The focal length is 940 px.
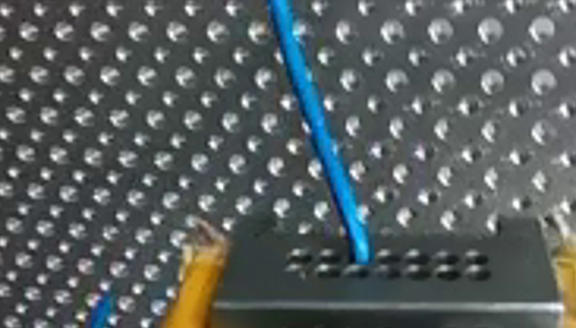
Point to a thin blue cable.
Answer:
[300,58]

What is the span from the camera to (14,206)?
20.01 inches

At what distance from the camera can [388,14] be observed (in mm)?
376

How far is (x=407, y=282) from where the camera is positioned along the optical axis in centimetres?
11.6

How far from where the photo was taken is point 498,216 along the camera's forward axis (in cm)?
38.4

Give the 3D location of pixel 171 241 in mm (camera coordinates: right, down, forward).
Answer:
(-56, 38, 468)

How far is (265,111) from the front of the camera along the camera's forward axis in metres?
0.417

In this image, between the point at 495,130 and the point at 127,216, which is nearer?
the point at 495,130

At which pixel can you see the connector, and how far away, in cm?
(382, 279), 11.7 cm

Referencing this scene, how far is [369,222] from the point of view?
1.361 feet

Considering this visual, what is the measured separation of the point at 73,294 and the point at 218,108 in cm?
15.0

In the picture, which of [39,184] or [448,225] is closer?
[448,225]

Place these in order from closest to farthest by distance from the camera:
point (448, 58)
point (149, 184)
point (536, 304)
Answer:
point (536, 304) → point (448, 58) → point (149, 184)

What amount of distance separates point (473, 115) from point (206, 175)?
133 millimetres

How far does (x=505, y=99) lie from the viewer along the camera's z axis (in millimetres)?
365

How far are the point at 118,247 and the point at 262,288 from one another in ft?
1.239

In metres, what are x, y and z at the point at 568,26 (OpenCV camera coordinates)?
(0.103, -0.051, 0.346)

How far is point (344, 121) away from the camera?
0.400m

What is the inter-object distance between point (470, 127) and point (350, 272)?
0.266 metres
